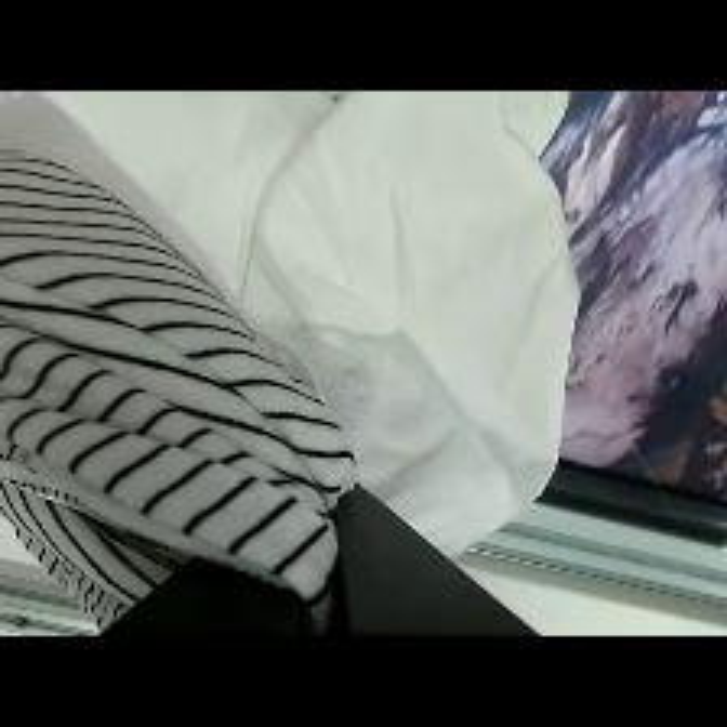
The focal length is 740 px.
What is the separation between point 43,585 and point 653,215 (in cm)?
34.8

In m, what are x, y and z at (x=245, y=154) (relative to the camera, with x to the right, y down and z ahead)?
(-0.026, -0.094, 0.281)

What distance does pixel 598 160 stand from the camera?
29.6cm

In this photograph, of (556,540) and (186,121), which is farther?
(556,540)

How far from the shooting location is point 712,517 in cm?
38.4

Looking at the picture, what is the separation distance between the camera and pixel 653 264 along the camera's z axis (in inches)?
12.46

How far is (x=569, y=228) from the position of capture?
0.31 m

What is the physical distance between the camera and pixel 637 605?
41.1 cm

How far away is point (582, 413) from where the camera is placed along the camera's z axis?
0.35m

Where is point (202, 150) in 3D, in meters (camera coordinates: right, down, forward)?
(-0.043, -0.096, 0.282)

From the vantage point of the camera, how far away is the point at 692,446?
14.27 inches

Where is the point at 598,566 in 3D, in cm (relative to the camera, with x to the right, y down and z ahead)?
(15.2, 8.7, 39.9)

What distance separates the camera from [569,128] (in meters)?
0.29

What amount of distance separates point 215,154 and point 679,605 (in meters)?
0.34

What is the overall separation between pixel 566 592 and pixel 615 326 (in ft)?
0.52

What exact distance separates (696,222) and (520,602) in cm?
21.4

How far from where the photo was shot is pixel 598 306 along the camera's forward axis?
1.068 feet

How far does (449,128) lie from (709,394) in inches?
7.10
